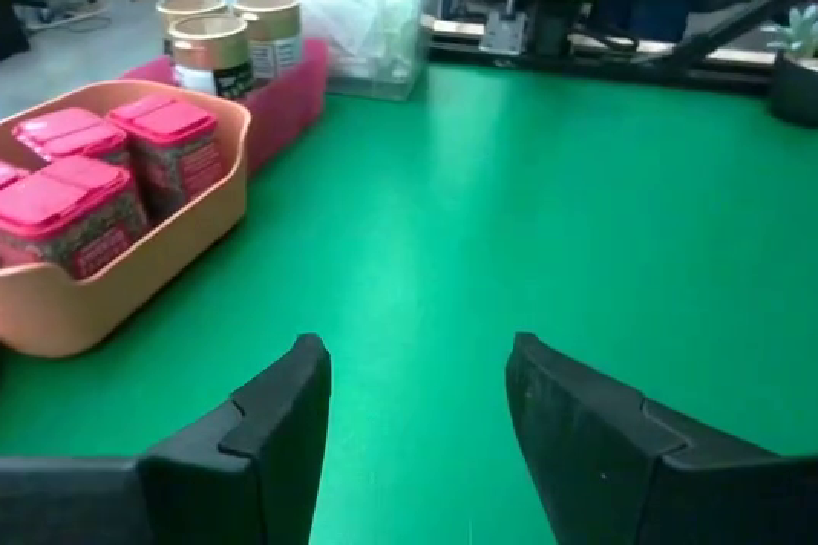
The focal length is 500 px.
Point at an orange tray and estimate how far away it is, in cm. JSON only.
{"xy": [51, 314], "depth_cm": 25.8}
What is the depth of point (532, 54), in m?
0.68
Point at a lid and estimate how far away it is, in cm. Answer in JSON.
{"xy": [163, 118], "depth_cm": 32.7}
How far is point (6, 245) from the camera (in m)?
0.26
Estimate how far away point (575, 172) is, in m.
0.47
